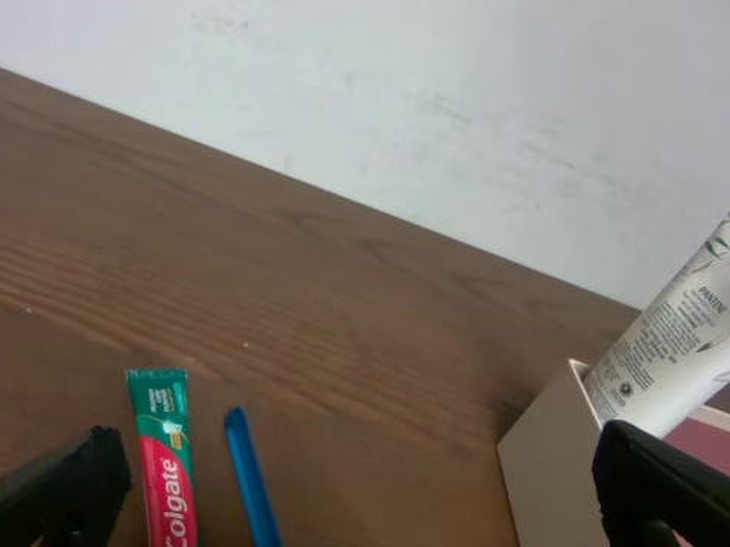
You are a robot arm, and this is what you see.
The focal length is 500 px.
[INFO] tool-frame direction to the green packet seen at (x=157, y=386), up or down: down
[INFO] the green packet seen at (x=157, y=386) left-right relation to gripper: left
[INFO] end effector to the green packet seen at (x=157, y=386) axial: 155 mm
